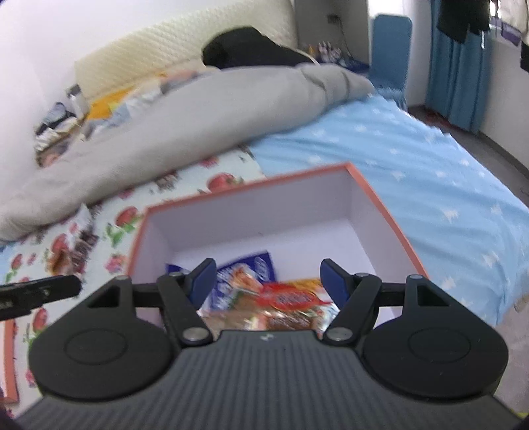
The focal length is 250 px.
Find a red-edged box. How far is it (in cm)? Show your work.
Pixel: (309, 217)
Opposite edges: (276, 176), (277, 277)
Size in pixels = √((277 − 276)² + (277 − 176)²) = 101 px
Physical size ≈ 15.6 cm
Depth = focal length × physical size / size in pixels = 250 × 15.6 / 101 = 38.6 cm
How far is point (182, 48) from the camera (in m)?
1.498
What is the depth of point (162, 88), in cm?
88.2
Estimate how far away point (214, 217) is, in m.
0.386
